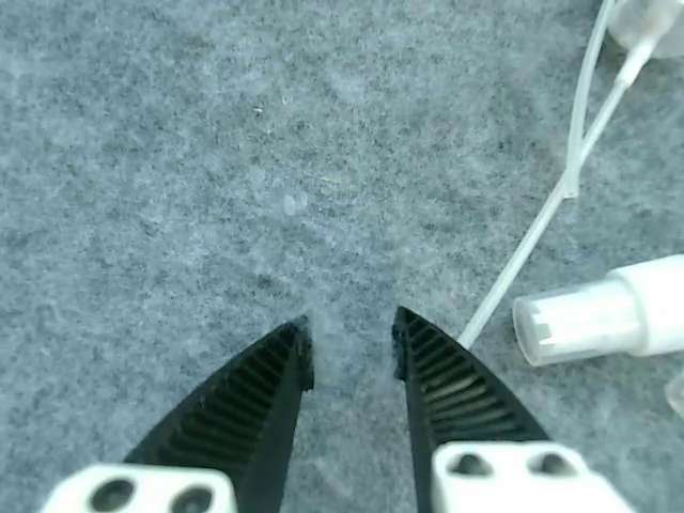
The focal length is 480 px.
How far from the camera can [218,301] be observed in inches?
5.24

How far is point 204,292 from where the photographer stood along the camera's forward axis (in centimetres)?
13.3

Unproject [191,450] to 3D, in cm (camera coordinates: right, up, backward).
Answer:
(-2.6, -3.4, -8.4)

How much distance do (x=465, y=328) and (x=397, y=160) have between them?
0.162ft

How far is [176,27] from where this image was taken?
0.458ft

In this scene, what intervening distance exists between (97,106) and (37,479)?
0.345 ft

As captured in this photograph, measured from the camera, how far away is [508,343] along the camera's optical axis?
128 millimetres

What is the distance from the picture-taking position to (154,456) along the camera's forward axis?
8.0 centimetres

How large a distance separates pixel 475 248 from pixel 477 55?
54 mm

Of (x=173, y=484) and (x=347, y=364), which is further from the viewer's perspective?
(x=347, y=364)

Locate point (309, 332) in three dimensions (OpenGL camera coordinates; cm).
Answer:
(-0.9, -2.1, -12.9)

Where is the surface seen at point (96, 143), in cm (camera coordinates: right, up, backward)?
(-7.0, 3.2, -13.8)

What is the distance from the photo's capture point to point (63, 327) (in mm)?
135

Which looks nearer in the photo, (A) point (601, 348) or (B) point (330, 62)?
(A) point (601, 348)

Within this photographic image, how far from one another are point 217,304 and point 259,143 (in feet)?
0.152

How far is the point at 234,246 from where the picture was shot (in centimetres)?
13.4

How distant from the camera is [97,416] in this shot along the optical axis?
132 millimetres

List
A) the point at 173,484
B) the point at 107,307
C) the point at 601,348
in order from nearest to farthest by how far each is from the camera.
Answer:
the point at 173,484 → the point at 601,348 → the point at 107,307

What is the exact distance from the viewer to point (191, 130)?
13.7 cm

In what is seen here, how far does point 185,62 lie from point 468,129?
82 millimetres

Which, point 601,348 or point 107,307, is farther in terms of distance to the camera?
point 107,307

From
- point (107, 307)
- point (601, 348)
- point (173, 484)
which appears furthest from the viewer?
point (107, 307)

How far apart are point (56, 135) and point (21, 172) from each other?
0.015 m
